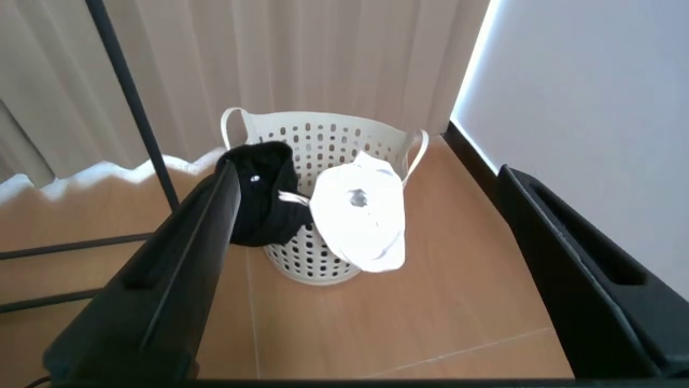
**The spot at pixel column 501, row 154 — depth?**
117.5 cm.

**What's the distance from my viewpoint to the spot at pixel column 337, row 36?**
107.9 cm.

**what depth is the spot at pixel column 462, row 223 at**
115.1 cm.

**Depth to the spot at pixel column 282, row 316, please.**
87.8 cm.

